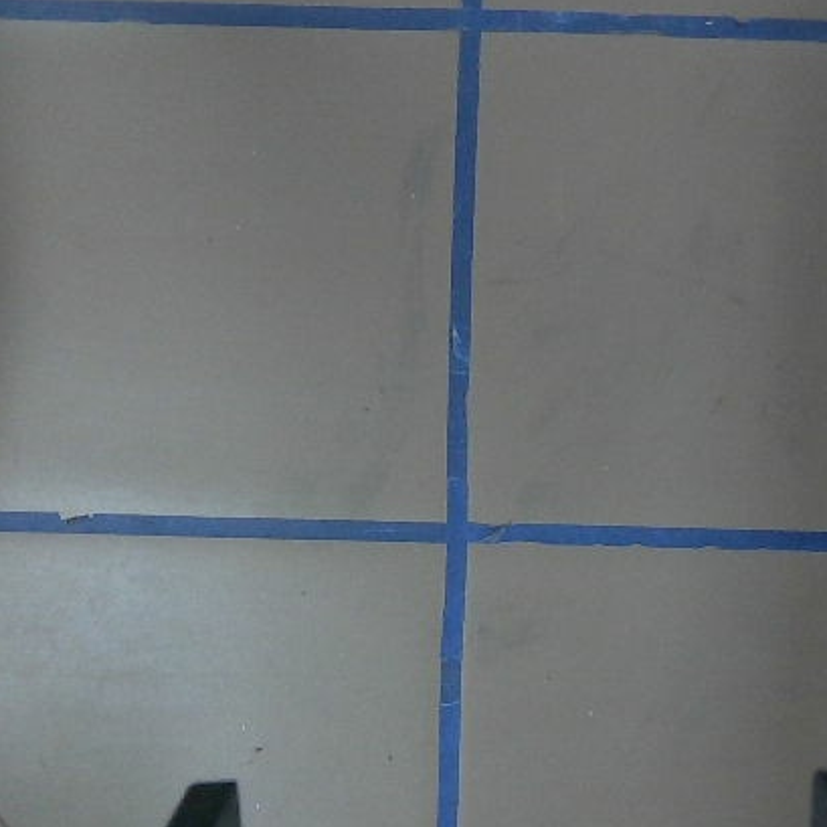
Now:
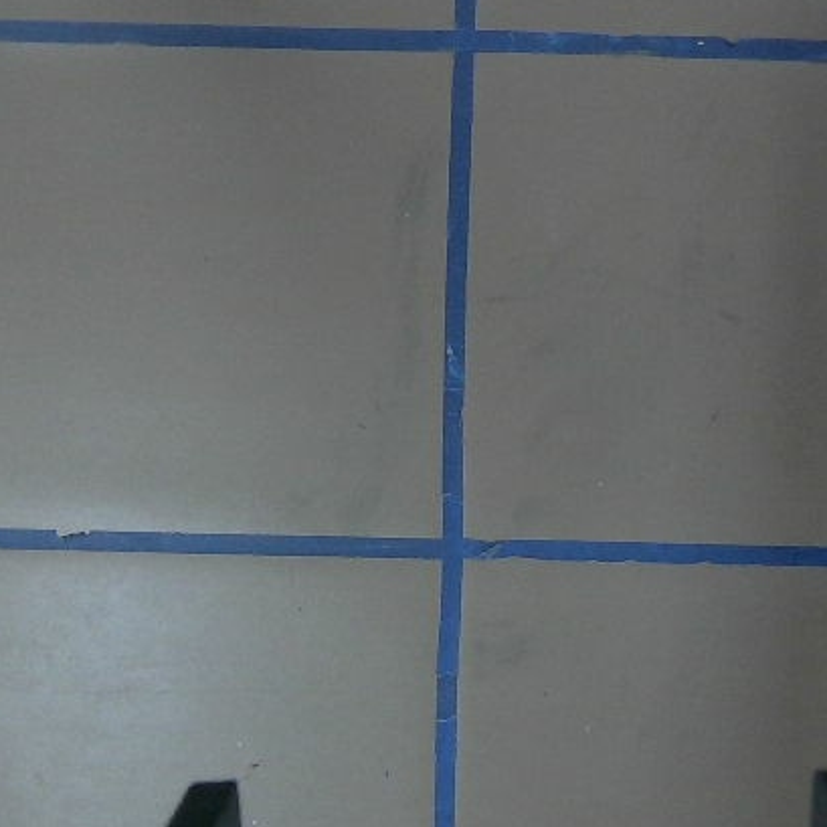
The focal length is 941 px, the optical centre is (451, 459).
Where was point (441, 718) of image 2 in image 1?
[445, 702]
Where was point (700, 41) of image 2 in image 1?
[709, 21]
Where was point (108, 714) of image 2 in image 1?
[111, 698]
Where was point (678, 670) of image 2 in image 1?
[683, 655]
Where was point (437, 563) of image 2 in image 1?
[442, 546]
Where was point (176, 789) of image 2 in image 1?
[179, 776]
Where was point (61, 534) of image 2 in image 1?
[64, 517]
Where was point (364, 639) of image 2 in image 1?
[369, 623]
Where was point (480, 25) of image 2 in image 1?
[486, 4]
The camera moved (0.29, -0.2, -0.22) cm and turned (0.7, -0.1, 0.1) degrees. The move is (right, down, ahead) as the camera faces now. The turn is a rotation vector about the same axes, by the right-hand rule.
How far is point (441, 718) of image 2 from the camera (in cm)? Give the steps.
Same point in image 1: (445, 702)
Lens distortion: small
Without the rotation = (445, 702) rotated by (-0.7, 0.1, -0.1) degrees = (447, 714)
Shift in x = 447 - 441 = 6 px, too small to triangulate
Depth by eye ~ 46.2 cm
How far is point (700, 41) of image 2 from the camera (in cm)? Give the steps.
Same point in image 1: (709, 21)
Lens distortion: small
Without the rotation = (709, 21) rotated by (-0.7, 0.1, -0.1) degrees = (709, 34)
Shift in x = 709 - 700 = 9 px, too small to triangulate
Depth by eye ~ 43.9 cm
